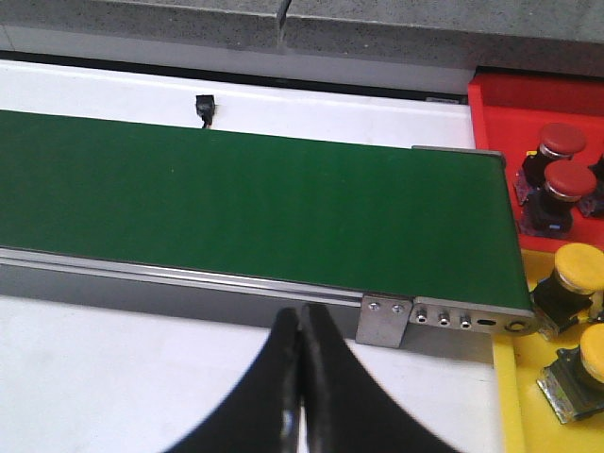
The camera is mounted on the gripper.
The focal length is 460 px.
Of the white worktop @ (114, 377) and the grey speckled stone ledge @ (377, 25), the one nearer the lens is the white worktop.
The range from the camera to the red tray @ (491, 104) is 55cm.
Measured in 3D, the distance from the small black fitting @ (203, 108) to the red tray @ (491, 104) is 33cm.
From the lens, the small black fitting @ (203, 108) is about 53cm away.
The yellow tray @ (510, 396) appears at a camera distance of 30cm.
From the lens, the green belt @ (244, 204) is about 36cm away.
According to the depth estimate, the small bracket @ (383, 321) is 33cm from the camera.
